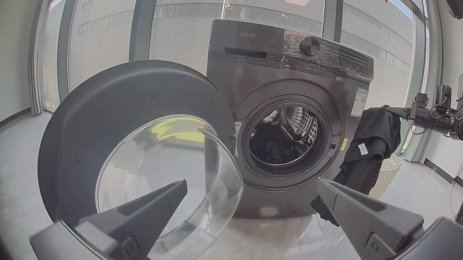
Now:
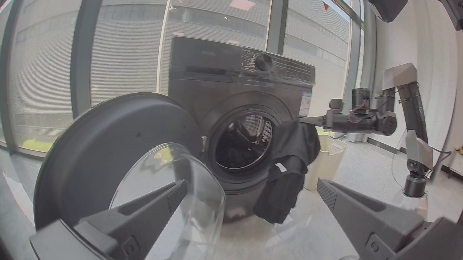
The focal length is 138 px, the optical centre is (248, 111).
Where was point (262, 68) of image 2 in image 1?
[308, 53]
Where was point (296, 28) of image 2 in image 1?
[355, 21]
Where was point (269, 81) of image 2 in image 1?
[316, 69]
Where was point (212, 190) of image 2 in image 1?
[230, 177]
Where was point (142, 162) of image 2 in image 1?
[154, 125]
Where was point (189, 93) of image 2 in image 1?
[227, 75]
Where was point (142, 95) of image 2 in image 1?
[165, 63]
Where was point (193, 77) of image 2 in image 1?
[231, 59]
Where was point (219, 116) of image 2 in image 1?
[257, 102]
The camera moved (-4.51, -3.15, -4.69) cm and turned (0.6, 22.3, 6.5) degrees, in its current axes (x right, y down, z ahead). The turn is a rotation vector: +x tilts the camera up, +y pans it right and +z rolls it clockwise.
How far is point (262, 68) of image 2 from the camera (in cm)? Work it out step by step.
Same point in image 1: (308, 53)
Lens distortion: too large to triangulate
Depth ~ 45.3 cm
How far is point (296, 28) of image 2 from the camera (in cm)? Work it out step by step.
Same point in image 1: (355, 21)
Lens distortion: too large to triangulate
Depth ~ 118.2 cm
